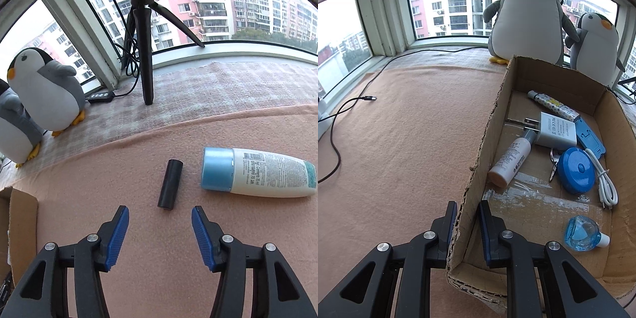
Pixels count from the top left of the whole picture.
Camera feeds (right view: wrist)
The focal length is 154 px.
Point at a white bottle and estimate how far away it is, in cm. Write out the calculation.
Position in the image: (510, 162)
Opposite edges: (505, 150), (522, 164)
Span in pixels = sqrt((522 - 505)**2 + (164 - 150)**2) = 22 px
Real span ~ 2.0 cm
Depth = focal length * real span / span in pixels = 154 * 2.0 / 22 = 14.0 cm
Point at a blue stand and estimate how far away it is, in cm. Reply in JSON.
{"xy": [589, 136], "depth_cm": 15.6}
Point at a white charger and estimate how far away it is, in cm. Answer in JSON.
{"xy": [556, 130], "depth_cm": 14.4}
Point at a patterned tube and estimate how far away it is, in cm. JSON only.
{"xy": [553, 103], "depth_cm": 17.2}
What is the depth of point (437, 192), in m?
0.14
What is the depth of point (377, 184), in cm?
15.2
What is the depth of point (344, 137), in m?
0.20
